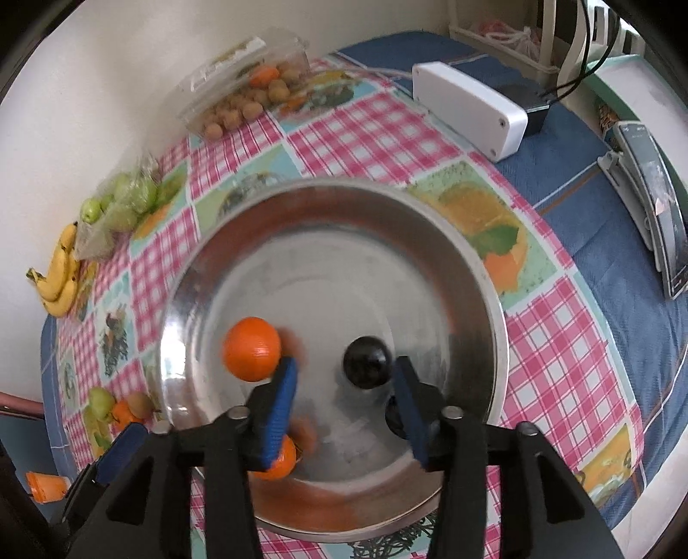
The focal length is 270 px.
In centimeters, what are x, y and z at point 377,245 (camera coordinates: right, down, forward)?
(2.4, -3.3, 17.4)

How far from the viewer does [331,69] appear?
25.4 centimetres

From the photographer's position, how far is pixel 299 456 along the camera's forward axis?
0.151 metres

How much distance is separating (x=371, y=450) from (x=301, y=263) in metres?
0.138

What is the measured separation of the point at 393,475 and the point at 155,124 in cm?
53.3

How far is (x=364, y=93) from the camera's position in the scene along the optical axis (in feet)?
0.750

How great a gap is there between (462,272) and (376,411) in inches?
3.81

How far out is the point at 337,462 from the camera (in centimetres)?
14.7

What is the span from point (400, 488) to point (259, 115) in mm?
397

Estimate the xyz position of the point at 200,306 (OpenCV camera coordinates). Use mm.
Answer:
(-116, 9, 193)

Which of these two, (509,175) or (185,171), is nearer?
(509,175)

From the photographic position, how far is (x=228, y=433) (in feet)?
0.209

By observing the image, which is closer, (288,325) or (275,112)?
(288,325)

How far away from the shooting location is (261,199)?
0.177 m

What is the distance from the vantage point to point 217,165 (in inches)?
9.99

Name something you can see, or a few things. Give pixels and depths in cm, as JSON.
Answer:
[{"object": "dark plum", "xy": [366, 363], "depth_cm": 13.7}, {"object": "white box", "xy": [468, 107], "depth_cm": 15.7}, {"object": "steel plate", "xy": [344, 240], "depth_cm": 18.3}]

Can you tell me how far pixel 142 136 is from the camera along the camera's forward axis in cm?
28.0
